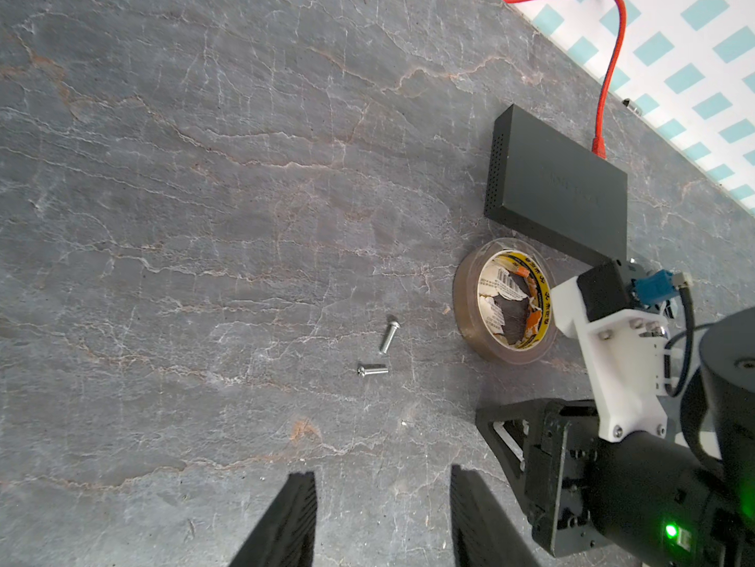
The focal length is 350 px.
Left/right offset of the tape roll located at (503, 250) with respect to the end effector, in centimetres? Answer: 10.7 centimetres right
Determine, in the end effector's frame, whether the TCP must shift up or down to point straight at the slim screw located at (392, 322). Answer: down
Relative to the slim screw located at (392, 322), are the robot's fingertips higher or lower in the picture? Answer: lower
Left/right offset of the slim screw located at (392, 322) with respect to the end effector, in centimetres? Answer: 1.1 centimetres right
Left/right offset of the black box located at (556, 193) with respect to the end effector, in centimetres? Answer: 16.6 centimetres right
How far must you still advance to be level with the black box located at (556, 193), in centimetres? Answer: 26.8 centimetres
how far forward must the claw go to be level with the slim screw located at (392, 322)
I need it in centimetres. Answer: 16.5 centimetres
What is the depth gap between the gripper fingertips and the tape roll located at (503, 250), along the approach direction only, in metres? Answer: 0.217 metres
